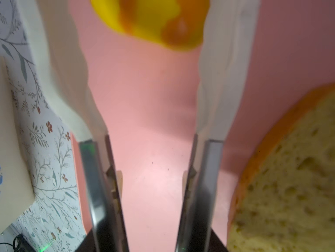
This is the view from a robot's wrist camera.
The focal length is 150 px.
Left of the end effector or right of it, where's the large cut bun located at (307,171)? Right.
